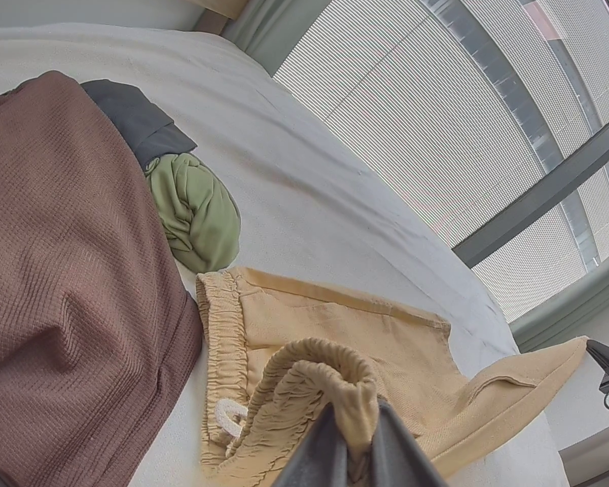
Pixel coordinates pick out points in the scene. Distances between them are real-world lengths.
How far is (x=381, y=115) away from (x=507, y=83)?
0.619 metres

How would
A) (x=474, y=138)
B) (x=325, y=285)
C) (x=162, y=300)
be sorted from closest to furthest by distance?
(x=162, y=300), (x=325, y=285), (x=474, y=138)

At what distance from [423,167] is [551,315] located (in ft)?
4.466

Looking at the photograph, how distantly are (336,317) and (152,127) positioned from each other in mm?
283

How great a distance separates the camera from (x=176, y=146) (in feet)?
0.861

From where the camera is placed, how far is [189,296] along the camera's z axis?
0.680 feet

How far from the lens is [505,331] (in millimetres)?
978

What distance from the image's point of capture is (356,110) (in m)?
1.084

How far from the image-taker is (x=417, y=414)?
0.824ft

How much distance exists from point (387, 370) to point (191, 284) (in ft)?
0.797

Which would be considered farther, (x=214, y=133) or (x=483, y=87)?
(x=483, y=87)

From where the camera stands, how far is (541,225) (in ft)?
3.581

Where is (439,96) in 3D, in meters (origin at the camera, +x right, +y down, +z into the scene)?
(0.569, -0.669, 0.983)

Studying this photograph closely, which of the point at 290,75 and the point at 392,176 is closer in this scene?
the point at 290,75

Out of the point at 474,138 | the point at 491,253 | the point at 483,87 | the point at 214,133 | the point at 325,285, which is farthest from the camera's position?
the point at 491,253

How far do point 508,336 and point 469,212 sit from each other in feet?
2.268

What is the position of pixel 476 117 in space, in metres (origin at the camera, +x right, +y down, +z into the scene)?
(0.771, -0.607, 0.994)

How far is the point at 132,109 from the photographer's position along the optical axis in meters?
0.233

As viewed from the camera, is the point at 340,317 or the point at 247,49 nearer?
the point at 340,317

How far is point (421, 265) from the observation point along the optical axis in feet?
2.195

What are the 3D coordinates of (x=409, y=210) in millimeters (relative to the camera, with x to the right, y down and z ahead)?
(443, -147, 1055)

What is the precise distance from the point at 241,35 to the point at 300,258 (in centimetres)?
101.7

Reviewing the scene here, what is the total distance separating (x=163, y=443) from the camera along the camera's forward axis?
136 millimetres
